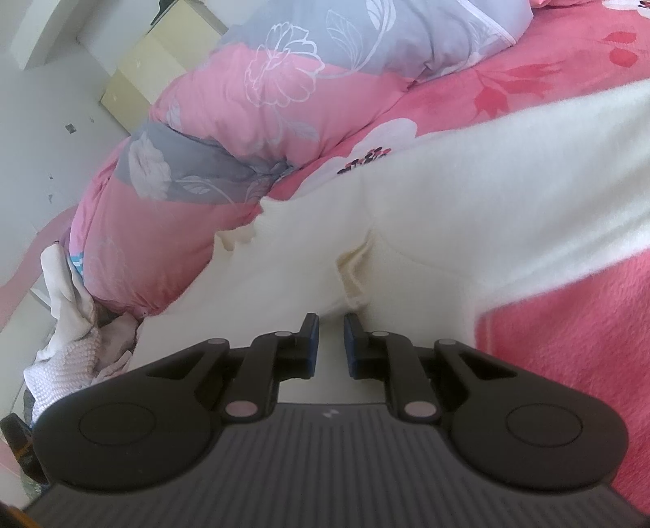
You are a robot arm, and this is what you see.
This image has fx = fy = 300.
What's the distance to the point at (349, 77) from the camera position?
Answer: 0.306 metres
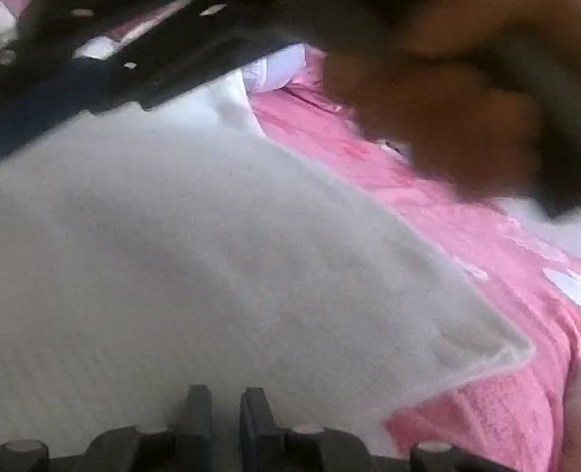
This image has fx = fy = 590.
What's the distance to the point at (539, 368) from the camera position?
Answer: 0.311 metres
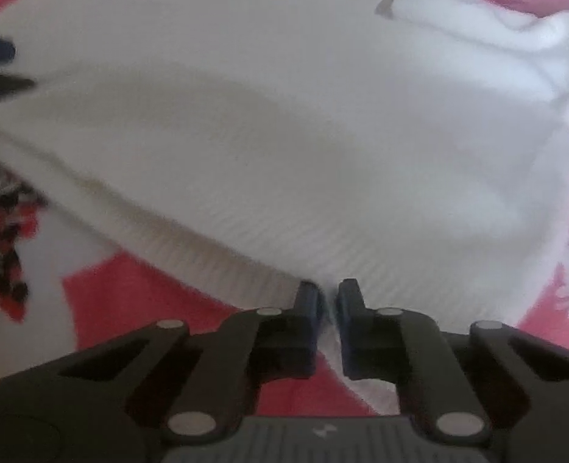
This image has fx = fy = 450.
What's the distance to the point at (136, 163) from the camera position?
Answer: 0.202 metres
